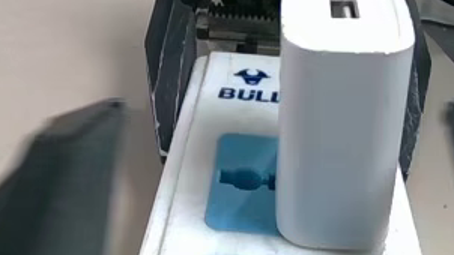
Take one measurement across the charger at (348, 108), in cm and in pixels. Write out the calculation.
True size ≈ 2.3 cm
Edges: (278, 107), (407, 110)
Apparent size = √((407 − 278)² + (110 − 107)²) = 129 px
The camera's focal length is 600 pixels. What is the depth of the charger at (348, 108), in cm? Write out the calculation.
Distance from the camera = focal length × true size ÷ apparent size = 600 × 2.3 ÷ 129 = 10.7 cm
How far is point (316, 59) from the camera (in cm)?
10.0
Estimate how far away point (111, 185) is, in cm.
10.3
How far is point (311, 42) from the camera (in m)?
0.101
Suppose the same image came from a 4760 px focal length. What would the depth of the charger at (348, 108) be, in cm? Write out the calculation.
Distance from the camera = focal length × true size ÷ apparent size = 4760 × 2.3 ÷ 129 = 84.9 cm
